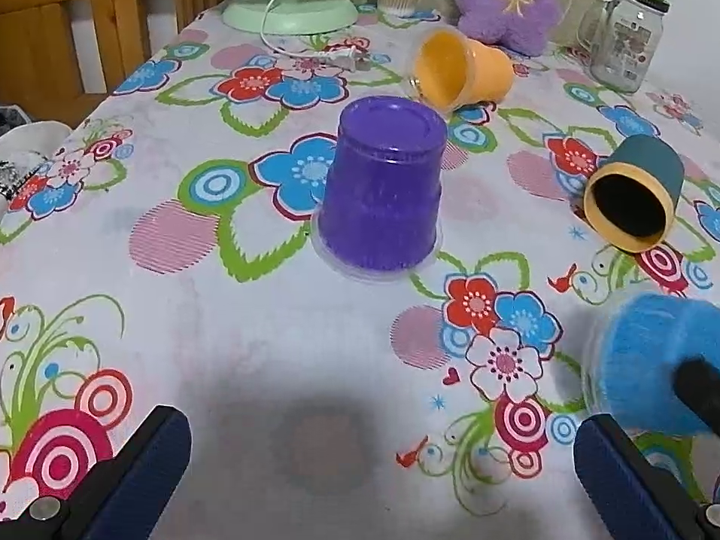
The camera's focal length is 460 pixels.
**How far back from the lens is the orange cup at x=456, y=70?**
37.2 centimetres

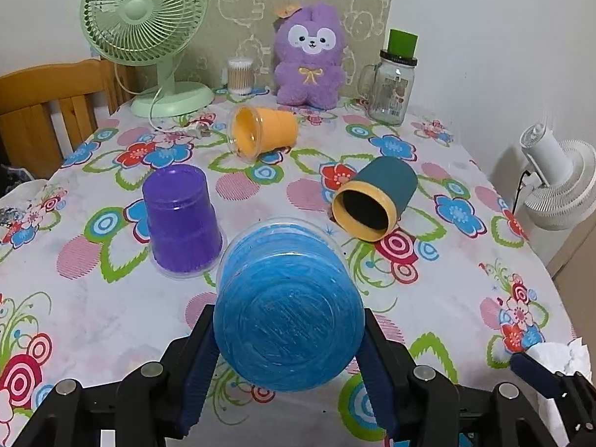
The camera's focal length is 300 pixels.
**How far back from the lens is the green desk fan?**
32.2 centimetres

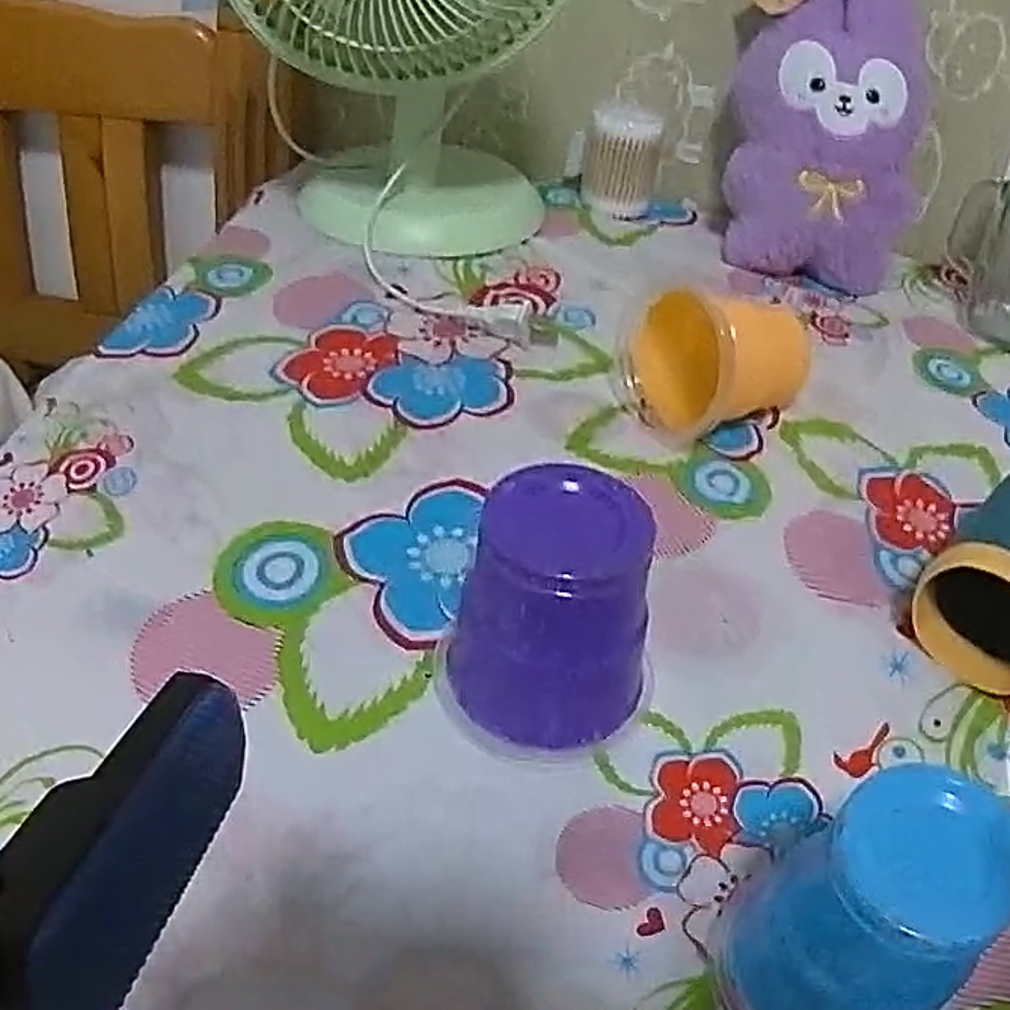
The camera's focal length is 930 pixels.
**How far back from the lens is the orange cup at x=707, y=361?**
45.8 centimetres

